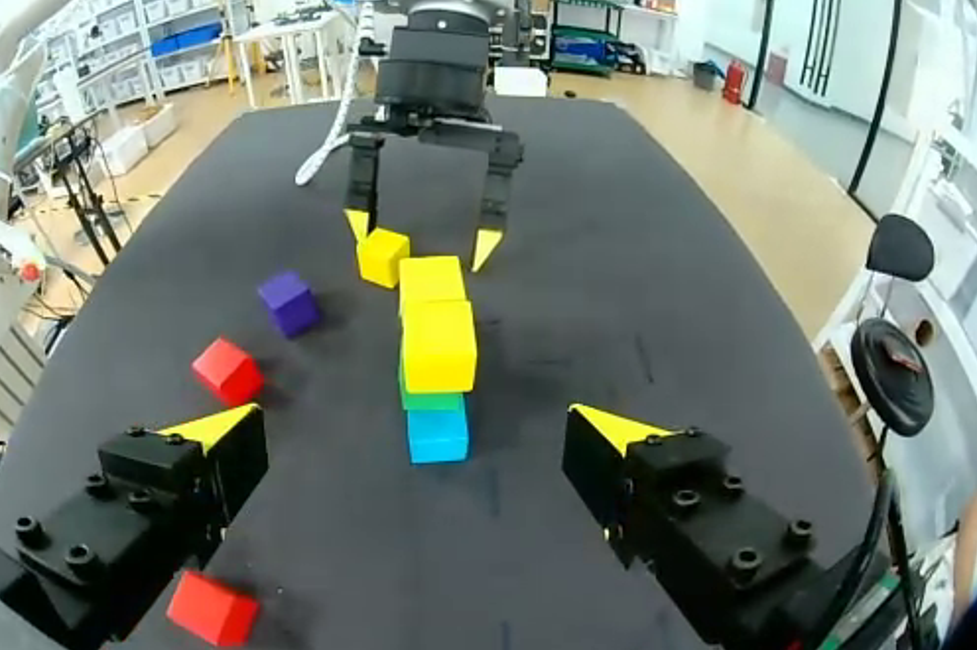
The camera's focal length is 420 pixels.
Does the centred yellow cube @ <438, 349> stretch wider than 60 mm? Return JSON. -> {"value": false}
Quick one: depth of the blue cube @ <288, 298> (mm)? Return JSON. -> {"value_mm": 273}
